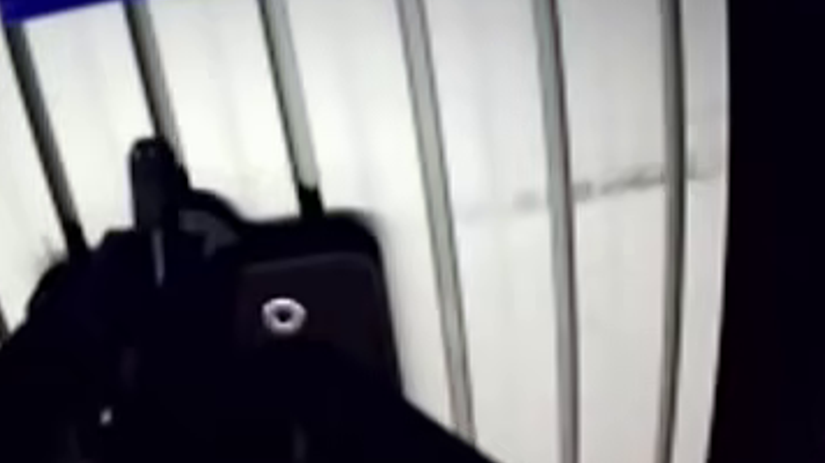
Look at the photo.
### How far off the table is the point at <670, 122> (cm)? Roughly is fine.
It's 0 cm up.

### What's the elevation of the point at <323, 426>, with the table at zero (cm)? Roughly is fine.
It's 22 cm up.

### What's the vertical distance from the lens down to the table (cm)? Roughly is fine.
It's 31 cm up.

